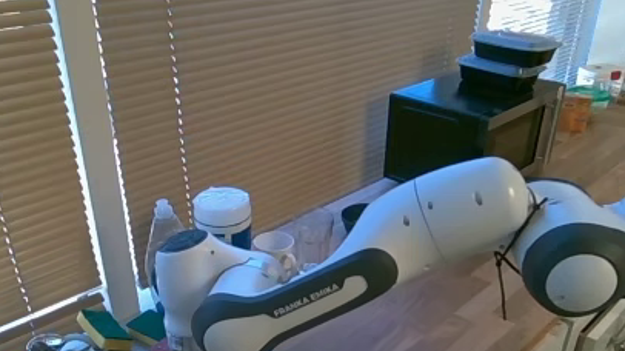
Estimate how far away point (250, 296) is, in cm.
73.9
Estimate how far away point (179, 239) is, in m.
0.830
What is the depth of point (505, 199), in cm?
67.7
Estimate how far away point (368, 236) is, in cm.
70.9
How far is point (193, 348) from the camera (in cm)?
85.6
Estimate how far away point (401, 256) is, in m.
0.708
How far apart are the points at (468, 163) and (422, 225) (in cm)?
9.0
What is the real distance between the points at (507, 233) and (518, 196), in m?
0.048
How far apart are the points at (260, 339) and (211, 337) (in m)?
0.059
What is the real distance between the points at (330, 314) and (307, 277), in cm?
5.2
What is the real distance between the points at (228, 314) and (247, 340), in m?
0.038
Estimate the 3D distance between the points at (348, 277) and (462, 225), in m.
0.140
